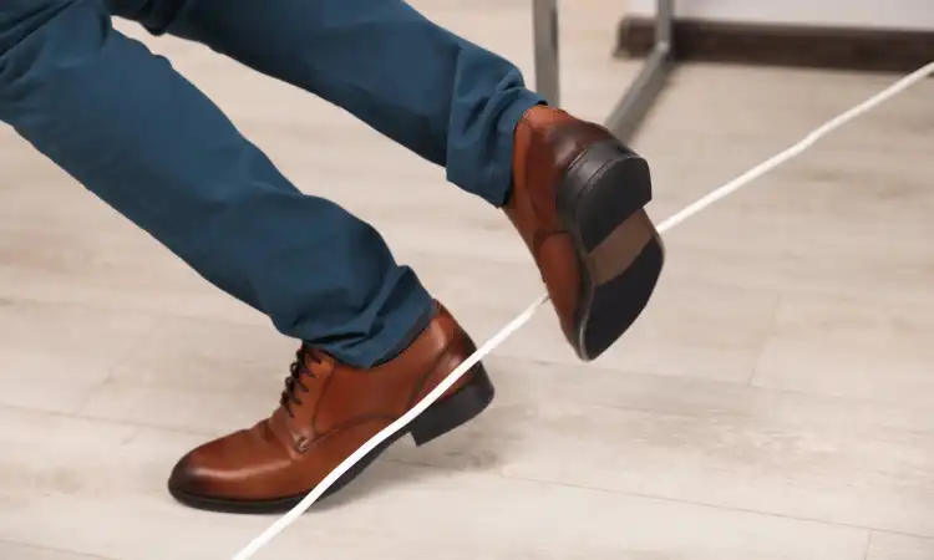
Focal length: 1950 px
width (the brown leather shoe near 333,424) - 0.11 metres
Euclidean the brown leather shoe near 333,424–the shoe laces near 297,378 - 0.05 metres
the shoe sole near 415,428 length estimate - 0.27 metres
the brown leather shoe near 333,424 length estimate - 0.27 metres
